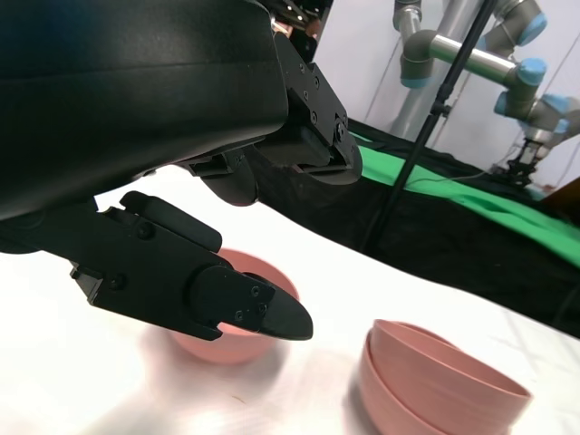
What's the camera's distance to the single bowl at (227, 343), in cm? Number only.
24.8

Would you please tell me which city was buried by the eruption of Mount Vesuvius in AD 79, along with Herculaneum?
The Roman city of Pompeii was buried by that eruption.

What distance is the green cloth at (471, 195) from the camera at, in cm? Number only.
83.0

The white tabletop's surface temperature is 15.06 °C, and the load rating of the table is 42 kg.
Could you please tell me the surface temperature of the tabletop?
15.06 °C

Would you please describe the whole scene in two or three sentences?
A black robotic gripper reaches over a white tabletop holding pink bowls, with one on its own behind the gripper and others nested together at the right. In the background, a robot arm with light blue joint caps stands beyond a strip of green material and a dark area.

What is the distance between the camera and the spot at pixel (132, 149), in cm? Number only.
6.4

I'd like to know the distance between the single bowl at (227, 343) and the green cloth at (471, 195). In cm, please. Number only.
75.3

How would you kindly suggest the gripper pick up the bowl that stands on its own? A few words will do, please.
Gently pinch its rim

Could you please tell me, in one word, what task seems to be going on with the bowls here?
Stacking

